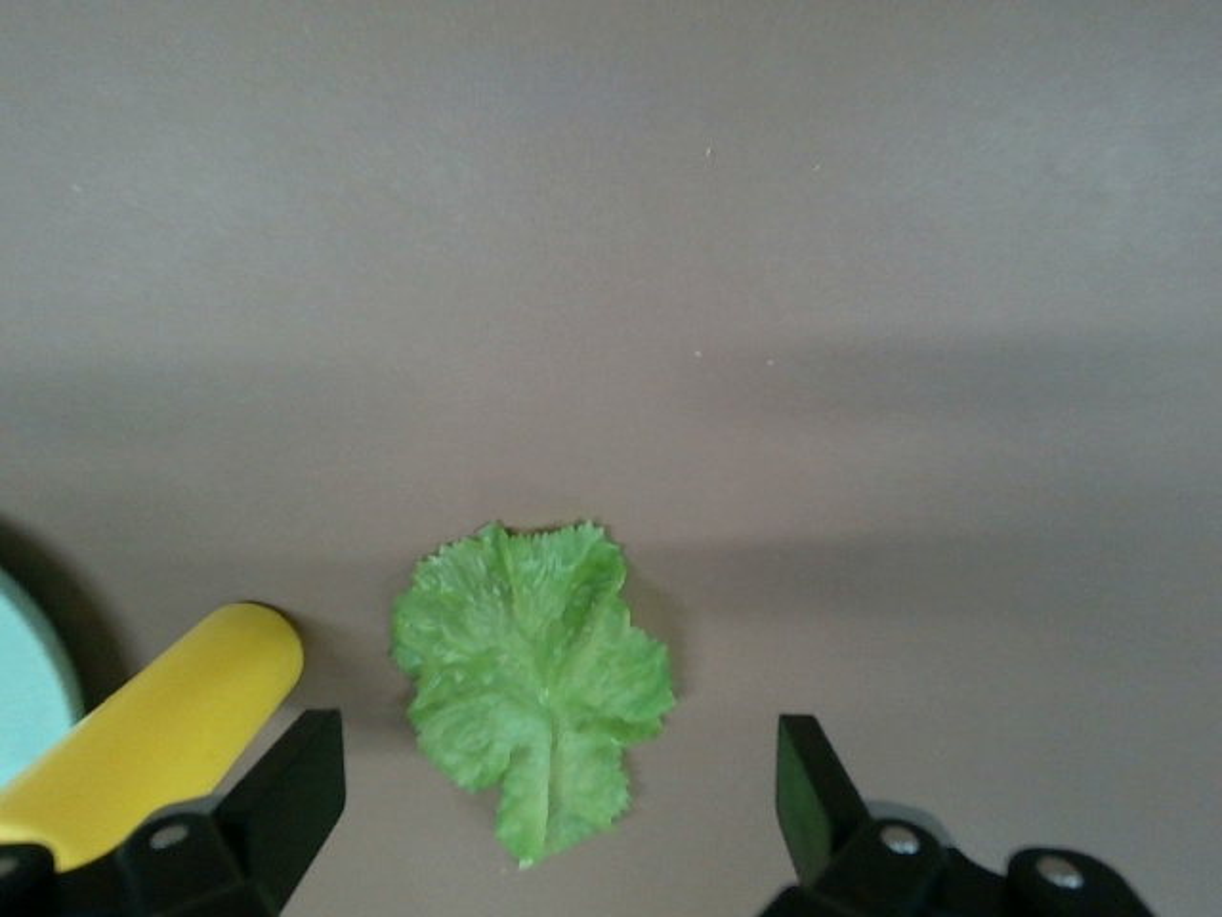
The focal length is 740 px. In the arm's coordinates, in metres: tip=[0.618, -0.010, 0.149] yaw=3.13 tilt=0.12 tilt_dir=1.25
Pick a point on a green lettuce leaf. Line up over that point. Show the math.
Green lettuce leaf: at (527, 663)
Going straight down, the gripper lands at: (598, 530)
Gap right in the picture ≈ -0.029 m
Gap up in the picture ≈ -0.055 m
Picture right, in the arm's axes = (cos(yaw), sin(yaw)) = (cos(3.13), sin(3.13)) = (-1.000, 0.012)
Picture up, in the arm's axes = (-sin(yaw), cos(yaw)) = (-0.012, -1.000)
Move = gap right * picture right + gap up * picture up = -0.029 * (-1.000, 0.012) + (-0.055) * (-0.012, -1.000) = (0.030, 0.055) m
Goal = tip + move = (0.618, -0.010) + (0.030, 0.055) = (0.648, 0.045) m
Distance to move = sqrt(0.030^2 + 0.055^2) = 0.063 m
Lined up before moving (within 0.02 m)? 0.063 >= 0.02, so no
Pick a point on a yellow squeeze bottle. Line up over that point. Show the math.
Yellow squeeze bottle: at (163, 740)
Going straight down, the gripper lands at: (598, 530)
Gap right in the picture ≈ -0.137 m
Gap up in the picture ≈ -0.044 m
Picture right, in the arm's axes = (cos(yaw), sin(yaw)) = (cos(3.13), sin(3.13)) = (-1.000, 0.012)
Picture up, in the arm's axes = (-sin(yaw), cos(yaw)) = (-0.012, -1.000)
Move = gap right * picture right + gap up * picture up = -0.137 * (-1.000, 0.012) + (-0.044) * (-0.012, -1.000) = (0.138, 0.042) m
Goal = tip + move = (0.618, -0.010) + (0.138, 0.042) = (0.756, 0.032) m
Distance to move = sqrt(0.138^2 + 0.042^2) = 0.144 m
Lined up before moving (within 0.02 m)? 0.144 >= 0.02, so no
